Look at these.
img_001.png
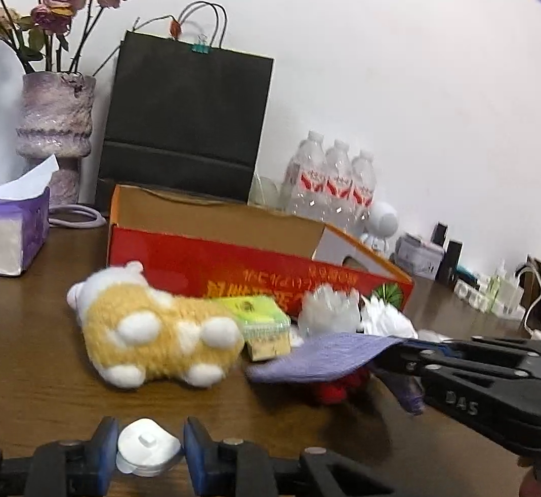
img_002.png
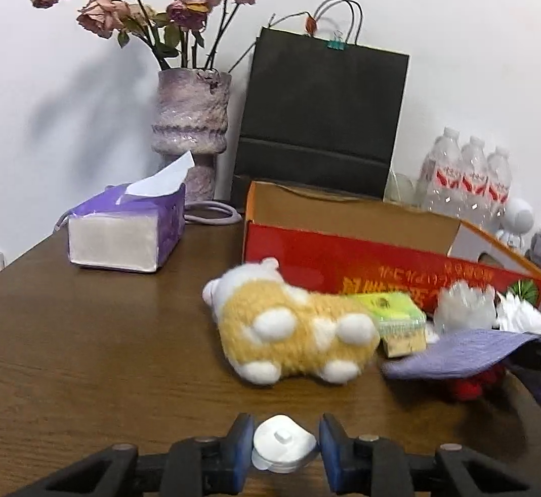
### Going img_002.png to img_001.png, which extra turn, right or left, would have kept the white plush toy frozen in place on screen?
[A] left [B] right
A

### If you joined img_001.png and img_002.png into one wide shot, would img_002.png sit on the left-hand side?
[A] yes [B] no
A

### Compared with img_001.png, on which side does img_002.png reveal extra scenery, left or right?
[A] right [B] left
B

